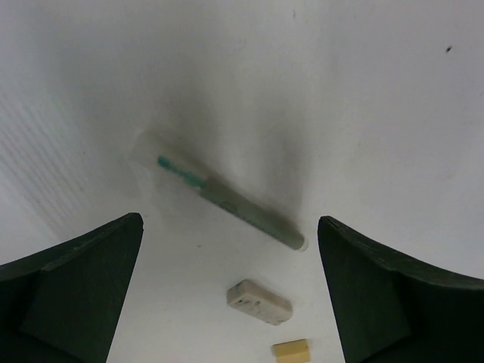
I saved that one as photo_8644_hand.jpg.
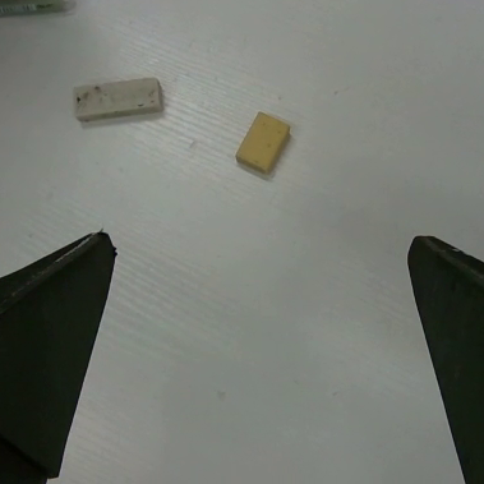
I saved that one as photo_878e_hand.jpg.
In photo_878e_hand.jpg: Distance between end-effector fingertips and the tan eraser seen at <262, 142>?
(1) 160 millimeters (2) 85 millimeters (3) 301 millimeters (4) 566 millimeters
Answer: (1) 160 millimeters
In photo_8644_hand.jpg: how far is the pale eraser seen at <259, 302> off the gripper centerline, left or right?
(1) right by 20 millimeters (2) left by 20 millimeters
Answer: (1) right by 20 millimeters
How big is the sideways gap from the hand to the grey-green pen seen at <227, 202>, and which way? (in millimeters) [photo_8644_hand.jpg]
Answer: left by 1 millimeter
